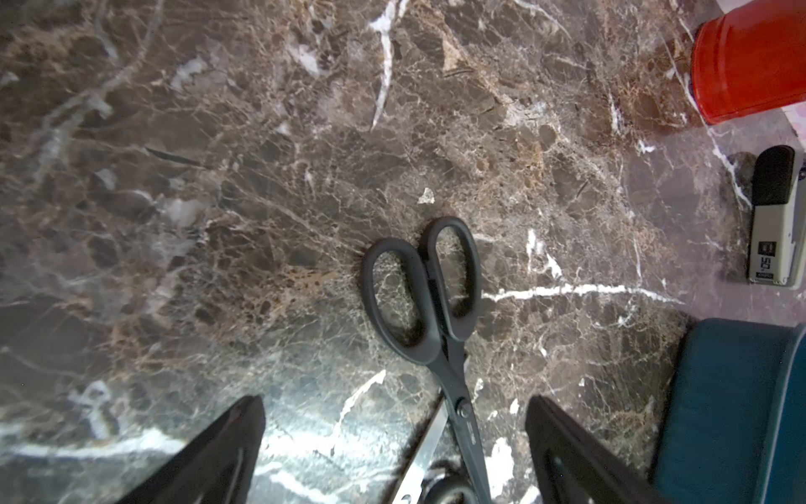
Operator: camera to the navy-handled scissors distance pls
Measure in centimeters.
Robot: 14.8 centimeters
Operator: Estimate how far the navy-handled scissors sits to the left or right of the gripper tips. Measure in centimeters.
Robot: right: 2.3 centimeters
